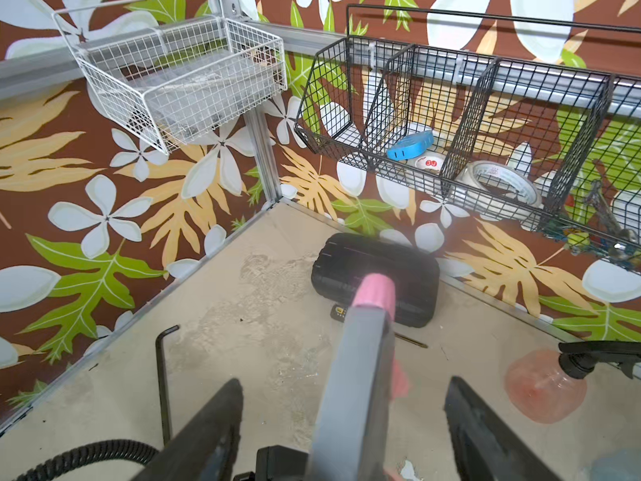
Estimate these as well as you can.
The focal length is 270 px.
more remote of point x=179, y=351 and the black nozzle at pixel x=600, y=358:
point x=179, y=351
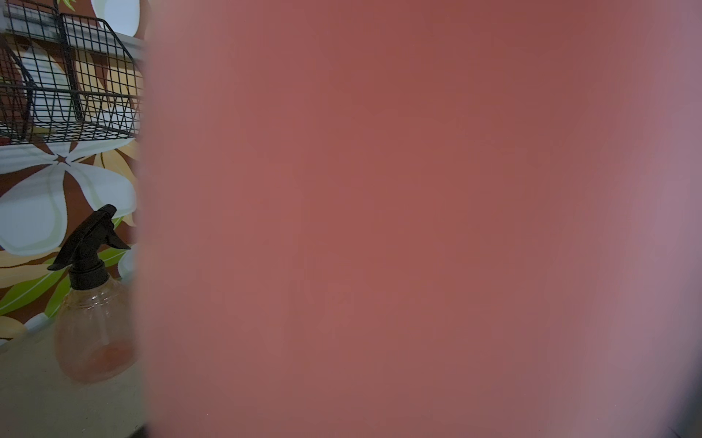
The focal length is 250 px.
more remote of point x=71, y=68 and point x=65, y=345:
point x=71, y=68
